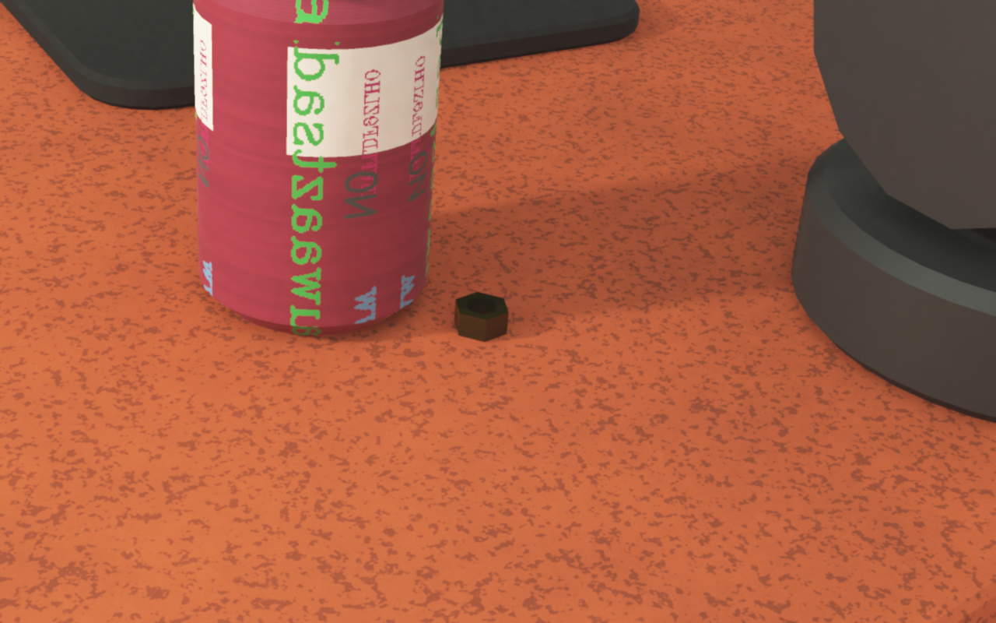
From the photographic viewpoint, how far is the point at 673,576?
353 millimetres

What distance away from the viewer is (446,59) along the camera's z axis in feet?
1.933

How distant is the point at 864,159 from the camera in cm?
42.7

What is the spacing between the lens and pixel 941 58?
1.305ft

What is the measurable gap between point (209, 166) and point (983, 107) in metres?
0.186

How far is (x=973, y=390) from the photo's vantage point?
1.342ft

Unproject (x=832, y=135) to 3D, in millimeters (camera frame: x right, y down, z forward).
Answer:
(113, -59, 565)

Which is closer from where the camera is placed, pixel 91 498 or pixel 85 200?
pixel 91 498

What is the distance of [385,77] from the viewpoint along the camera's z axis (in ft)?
1.289

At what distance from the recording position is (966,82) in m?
0.393

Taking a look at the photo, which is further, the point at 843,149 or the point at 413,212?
the point at 843,149

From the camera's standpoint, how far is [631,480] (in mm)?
382

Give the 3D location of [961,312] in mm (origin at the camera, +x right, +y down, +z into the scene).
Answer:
(112, 0, 403)

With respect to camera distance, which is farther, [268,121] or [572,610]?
[268,121]

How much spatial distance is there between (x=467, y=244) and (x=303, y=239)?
0.080 meters

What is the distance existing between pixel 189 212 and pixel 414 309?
8.2cm

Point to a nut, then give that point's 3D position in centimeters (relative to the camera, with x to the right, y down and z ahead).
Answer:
[481, 316], at (-0.4, 0.1, 42.9)

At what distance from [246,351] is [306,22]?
0.087 meters
